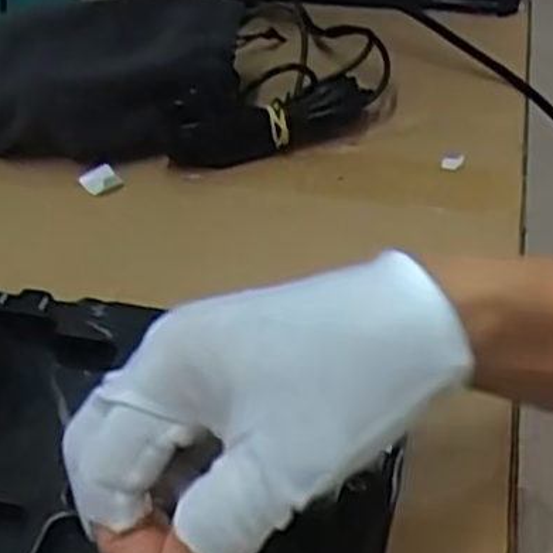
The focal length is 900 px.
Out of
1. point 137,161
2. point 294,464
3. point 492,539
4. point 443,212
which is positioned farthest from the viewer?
point 137,161

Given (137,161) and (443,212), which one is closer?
(443,212)

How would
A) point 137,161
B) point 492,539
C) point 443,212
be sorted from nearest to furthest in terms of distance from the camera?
point 492,539 → point 443,212 → point 137,161

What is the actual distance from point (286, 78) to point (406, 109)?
0.291 ft

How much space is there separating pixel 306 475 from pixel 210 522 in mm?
30

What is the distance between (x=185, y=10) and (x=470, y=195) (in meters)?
0.185

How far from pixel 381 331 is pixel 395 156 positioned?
0.821 feet

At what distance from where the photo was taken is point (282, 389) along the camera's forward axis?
0.815 feet

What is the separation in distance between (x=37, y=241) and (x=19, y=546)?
0.206 m

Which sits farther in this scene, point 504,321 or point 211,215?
point 211,215

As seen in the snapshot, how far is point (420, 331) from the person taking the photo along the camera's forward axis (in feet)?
0.850

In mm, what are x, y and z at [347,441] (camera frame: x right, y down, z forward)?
(20, 46, 251)

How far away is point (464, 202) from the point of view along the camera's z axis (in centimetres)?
46.5

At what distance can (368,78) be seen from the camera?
57.1 centimetres

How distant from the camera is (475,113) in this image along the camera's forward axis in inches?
20.53

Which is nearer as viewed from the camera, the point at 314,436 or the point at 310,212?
the point at 314,436

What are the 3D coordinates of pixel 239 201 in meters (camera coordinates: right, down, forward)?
(-0.019, -0.039, 0.480)

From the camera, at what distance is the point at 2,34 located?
502 millimetres

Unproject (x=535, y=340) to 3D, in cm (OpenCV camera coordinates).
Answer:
(8.2, 2.0, 28.2)

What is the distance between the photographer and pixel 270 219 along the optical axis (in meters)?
0.476

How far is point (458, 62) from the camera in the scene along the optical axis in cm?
54.4

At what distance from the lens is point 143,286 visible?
0.477 metres

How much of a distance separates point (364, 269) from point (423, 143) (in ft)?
0.812
